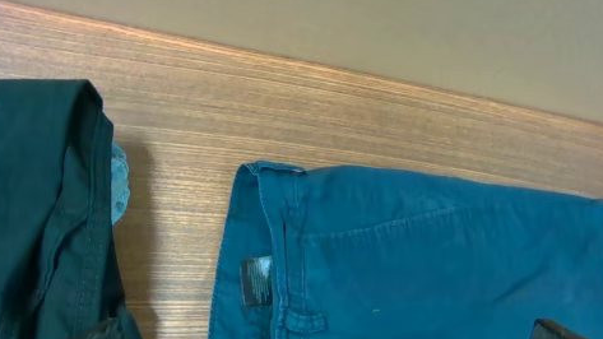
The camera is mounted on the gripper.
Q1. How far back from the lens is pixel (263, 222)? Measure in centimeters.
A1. 32.9 centimeters

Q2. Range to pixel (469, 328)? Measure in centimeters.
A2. 31.3 centimeters

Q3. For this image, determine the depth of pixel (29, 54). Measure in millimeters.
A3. 365 millimeters

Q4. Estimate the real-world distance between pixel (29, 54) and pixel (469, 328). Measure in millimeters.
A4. 426 millimeters

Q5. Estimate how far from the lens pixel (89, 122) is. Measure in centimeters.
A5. 28.0 centimeters

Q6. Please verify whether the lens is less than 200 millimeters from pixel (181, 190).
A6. No

